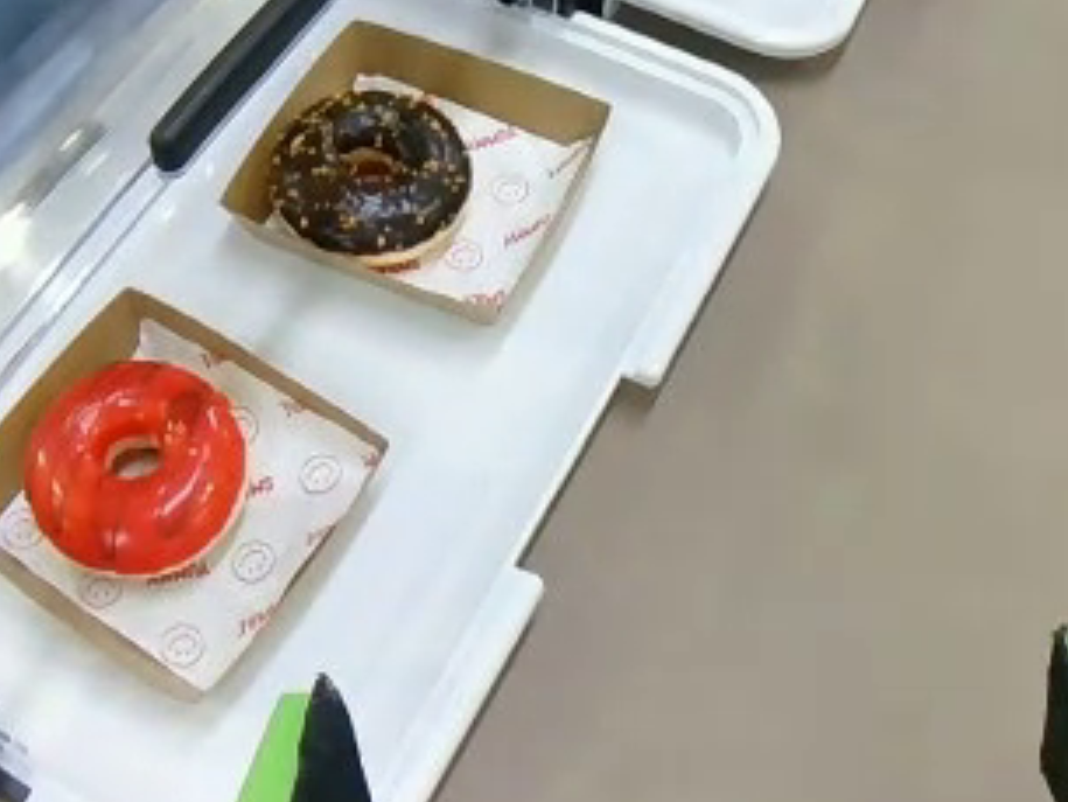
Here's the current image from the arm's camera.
**Question:** How wide is the chocolate donut located at (x=369, y=169) from the gripper's point of view? Reply in plain English.
**Answer:** Close to 89 mm.

**Question:** Which one is deeper in the image, the chocolate donut located at (x=369, y=169) or the red donut located at (x=138, y=460)? Reply in plain English.
**Answer:** That would be the chocolate donut.

